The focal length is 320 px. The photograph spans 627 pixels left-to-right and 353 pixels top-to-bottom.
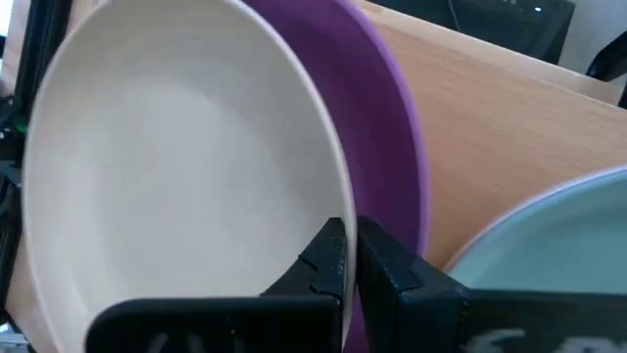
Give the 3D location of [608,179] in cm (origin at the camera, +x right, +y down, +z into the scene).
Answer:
(8.7, 0.1, 9.5)

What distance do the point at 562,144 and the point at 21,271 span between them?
2.865 feet

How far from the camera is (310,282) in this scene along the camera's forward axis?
6.3 cm

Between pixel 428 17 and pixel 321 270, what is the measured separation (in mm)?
656

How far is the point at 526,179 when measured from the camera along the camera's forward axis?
129mm

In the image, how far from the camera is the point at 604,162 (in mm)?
118

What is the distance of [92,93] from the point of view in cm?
16.3

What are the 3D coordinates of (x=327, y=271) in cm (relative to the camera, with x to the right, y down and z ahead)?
(0.2, 2.0, 6.8)

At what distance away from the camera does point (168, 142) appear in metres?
0.161

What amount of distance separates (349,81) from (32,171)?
6.88 inches

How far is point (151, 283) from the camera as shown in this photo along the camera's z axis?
0.541ft

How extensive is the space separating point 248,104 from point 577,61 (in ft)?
2.117

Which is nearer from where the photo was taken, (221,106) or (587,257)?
(587,257)

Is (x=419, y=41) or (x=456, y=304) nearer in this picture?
(x=456, y=304)

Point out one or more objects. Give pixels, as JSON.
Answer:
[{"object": "purple plate", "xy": [398, 147]}]

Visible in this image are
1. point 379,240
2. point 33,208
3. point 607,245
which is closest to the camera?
point 379,240

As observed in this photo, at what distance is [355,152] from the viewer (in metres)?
0.153

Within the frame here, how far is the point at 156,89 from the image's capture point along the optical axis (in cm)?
15.7
